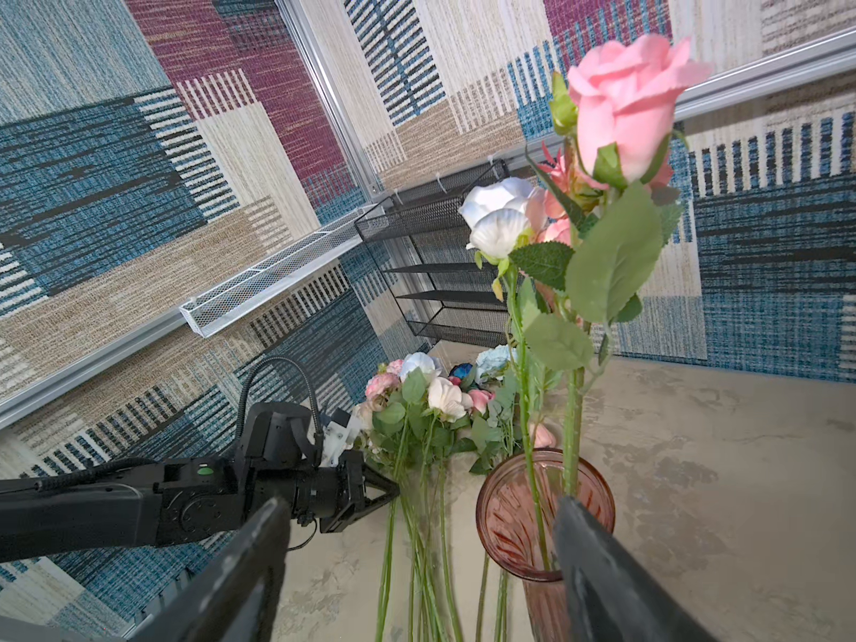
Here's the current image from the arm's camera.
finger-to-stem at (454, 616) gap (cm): 44
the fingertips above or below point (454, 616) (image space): above
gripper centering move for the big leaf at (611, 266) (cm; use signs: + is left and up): [-11, 2]
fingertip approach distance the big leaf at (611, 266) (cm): 13
